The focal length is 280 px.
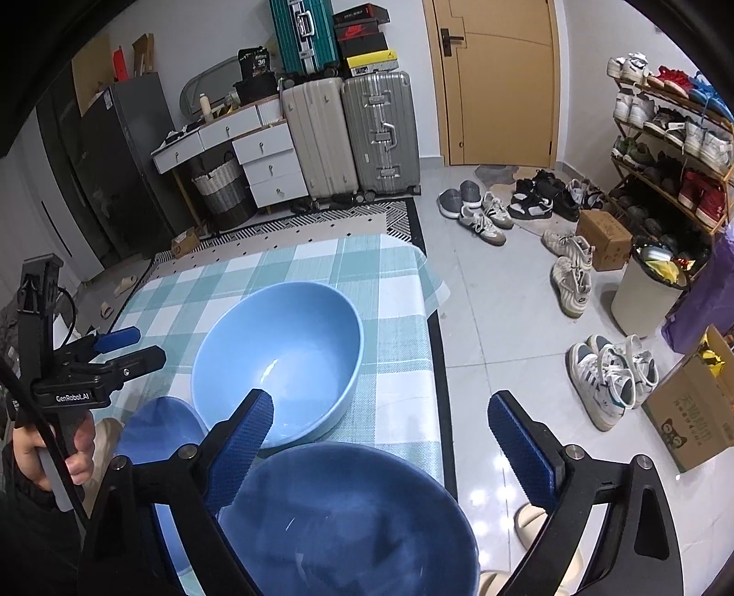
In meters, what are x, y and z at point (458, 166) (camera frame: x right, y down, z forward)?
(0.650, -1.268, 2.080)

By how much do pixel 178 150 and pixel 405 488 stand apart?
2.262 m

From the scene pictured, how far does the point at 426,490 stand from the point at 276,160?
6.329ft

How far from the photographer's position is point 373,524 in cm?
20.0

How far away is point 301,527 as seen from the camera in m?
0.197

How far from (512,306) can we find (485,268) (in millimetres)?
242

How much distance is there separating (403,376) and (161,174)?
2.454 metres

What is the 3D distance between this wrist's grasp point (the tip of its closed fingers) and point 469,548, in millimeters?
133

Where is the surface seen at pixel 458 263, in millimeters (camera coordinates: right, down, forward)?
(352, -242, 1252)

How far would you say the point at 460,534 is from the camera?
14.5 centimetres

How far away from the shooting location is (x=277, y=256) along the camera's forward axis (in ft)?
1.799

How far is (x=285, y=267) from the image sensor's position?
516 millimetres

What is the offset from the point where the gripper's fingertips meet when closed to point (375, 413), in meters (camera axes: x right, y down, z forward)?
(-0.008, 0.073, 0.172)

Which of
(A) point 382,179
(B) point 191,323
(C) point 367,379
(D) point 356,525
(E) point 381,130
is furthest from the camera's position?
(A) point 382,179

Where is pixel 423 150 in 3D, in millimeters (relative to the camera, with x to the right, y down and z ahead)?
(349, -1382, 2036)

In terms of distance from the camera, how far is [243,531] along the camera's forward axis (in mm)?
162

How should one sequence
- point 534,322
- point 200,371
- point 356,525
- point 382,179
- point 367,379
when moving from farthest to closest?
point 382,179, point 534,322, point 367,379, point 200,371, point 356,525

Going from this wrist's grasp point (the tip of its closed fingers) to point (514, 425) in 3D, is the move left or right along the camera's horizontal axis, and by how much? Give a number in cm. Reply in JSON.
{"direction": "right", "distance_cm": 4.8}

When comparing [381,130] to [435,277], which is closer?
[435,277]

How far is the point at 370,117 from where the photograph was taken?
1.340m

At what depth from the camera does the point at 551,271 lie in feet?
3.742

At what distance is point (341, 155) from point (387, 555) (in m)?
1.847

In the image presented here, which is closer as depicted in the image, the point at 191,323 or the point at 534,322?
the point at 191,323

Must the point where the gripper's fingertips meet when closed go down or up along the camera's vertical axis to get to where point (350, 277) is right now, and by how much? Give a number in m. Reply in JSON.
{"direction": "up", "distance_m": 0.100}

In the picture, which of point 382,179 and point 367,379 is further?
point 382,179

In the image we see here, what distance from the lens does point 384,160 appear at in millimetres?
1559

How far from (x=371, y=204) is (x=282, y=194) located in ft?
2.100
